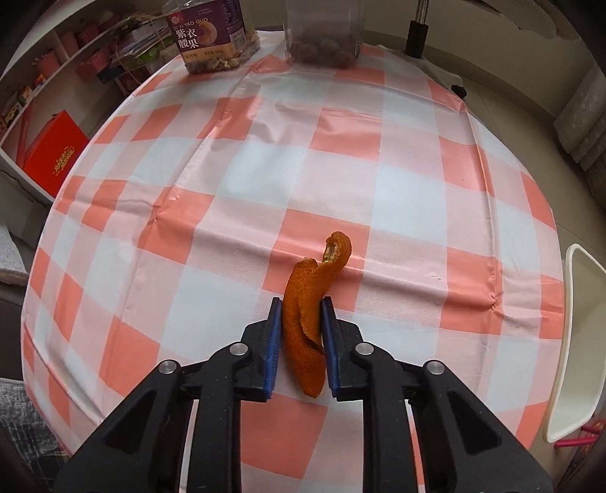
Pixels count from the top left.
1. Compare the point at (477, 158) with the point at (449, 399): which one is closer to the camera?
the point at (449, 399)
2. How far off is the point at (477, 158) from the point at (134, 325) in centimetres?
31.4 cm
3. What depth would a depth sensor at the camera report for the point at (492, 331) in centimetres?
11.2 cm
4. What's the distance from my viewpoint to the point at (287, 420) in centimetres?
10.6 cm
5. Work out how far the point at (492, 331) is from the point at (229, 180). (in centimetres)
21.9 cm
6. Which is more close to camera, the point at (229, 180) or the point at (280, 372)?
the point at (280, 372)
